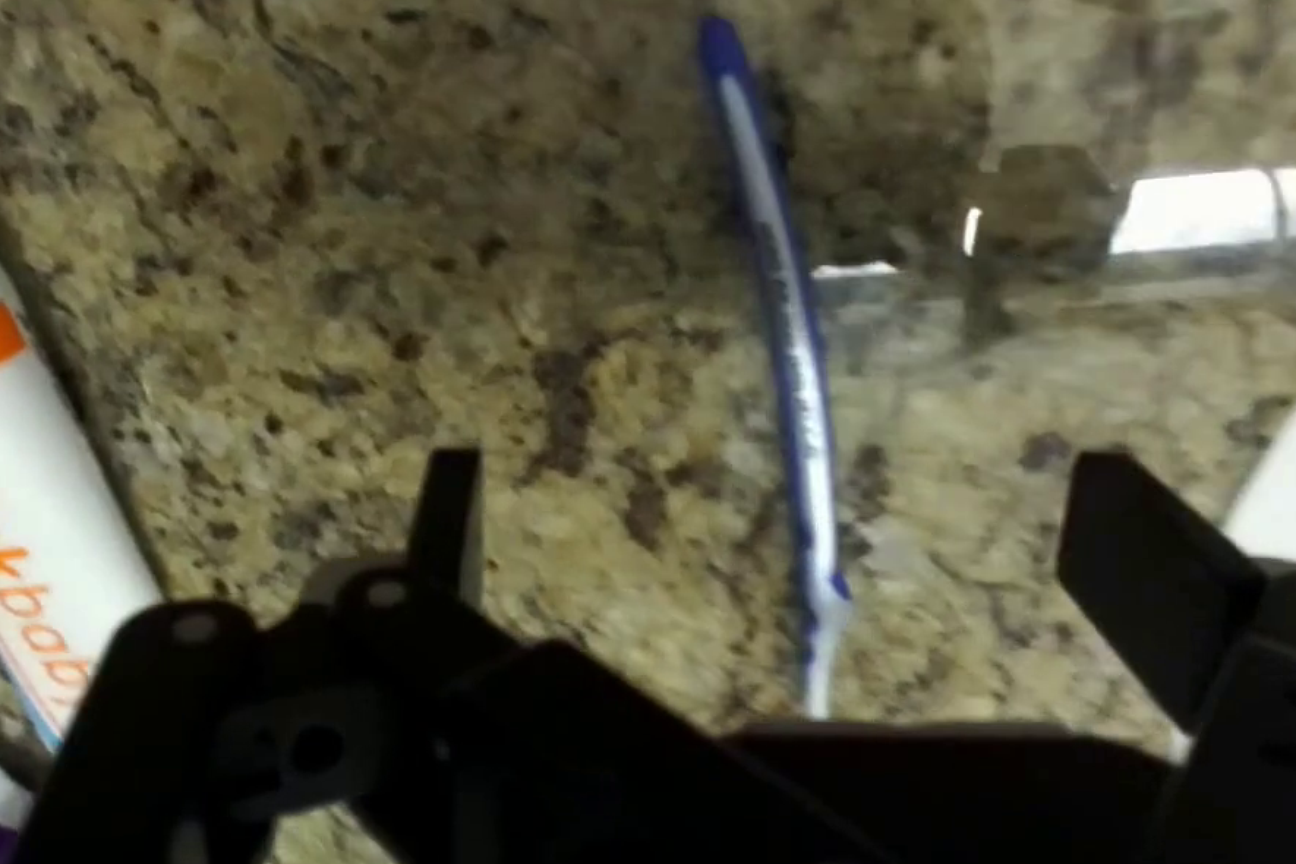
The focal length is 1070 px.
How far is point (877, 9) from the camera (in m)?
0.182
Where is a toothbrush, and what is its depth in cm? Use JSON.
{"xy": [785, 283], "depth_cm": 19.2}
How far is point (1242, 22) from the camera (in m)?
0.173
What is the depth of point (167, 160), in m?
0.217
